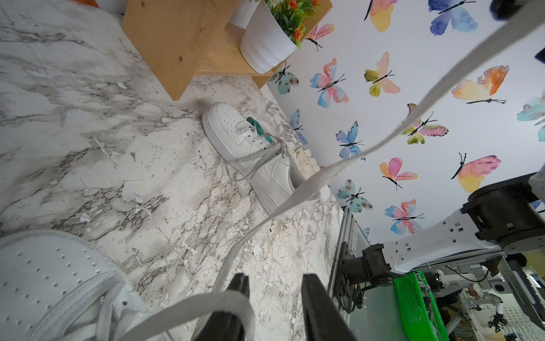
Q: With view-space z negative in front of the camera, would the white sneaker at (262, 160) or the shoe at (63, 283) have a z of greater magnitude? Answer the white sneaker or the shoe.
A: the white sneaker
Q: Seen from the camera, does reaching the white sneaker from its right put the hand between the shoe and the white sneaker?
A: no
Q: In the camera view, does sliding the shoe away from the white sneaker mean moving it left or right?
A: left
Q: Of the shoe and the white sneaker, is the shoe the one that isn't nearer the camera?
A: no
